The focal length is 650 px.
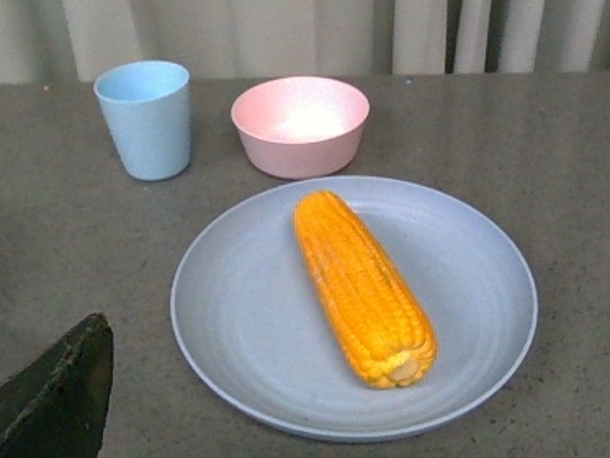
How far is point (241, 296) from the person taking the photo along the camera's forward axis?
42.8cm

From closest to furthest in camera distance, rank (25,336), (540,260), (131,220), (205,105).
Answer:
(25,336), (540,260), (131,220), (205,105)

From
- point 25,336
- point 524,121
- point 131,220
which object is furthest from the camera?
point 524,121

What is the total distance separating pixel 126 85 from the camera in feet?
1.807

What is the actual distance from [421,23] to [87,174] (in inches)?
14.45

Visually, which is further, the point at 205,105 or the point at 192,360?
the point at 205,105

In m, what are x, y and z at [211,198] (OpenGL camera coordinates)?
(-0.075, 0.025, -0.530)

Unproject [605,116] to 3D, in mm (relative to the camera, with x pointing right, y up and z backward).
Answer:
(295, 110, -621)

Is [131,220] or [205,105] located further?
[205,105]

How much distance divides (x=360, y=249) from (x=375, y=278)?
2.7 centimetres

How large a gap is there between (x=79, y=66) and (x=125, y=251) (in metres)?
0.326

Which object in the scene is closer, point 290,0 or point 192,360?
point 192,360

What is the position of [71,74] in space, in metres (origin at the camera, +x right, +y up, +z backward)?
(-0.271, 0.179, -0.751)

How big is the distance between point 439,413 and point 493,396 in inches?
1.58

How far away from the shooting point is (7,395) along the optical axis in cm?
8.1

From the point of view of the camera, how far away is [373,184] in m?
0.489

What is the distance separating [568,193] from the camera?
52.0 centimetres

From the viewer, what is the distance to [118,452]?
13.82 inches

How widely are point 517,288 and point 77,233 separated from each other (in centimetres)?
32.1

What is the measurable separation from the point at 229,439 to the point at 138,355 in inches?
3.36

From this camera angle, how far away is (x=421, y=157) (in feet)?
1.866

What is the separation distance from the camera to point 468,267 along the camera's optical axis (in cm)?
43.7

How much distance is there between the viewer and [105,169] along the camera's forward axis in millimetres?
571
